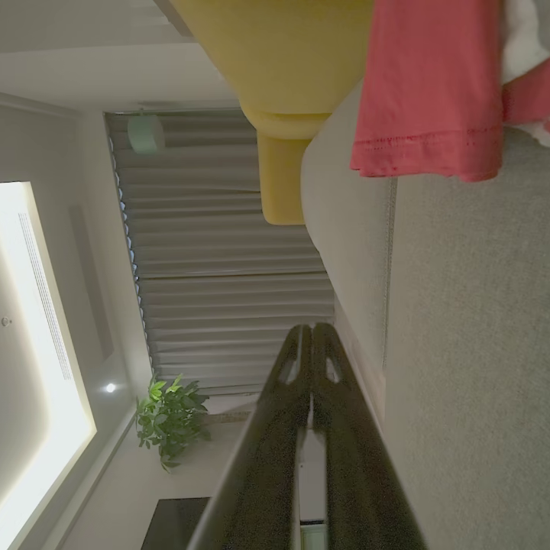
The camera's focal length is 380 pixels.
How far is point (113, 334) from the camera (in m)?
3.889
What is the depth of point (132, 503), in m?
2.923
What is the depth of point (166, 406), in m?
3.487
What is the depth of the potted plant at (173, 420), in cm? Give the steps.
True size ≈ 65.7 cm
Edge pixels: (148, 390), (192, 443)
Size in pixels = √((192 - 148)² + (443 - 390)²) = 69 px
Depth = focal length × true size / size in pixels = 380 × 65.7 / 69 = 361.8 cm
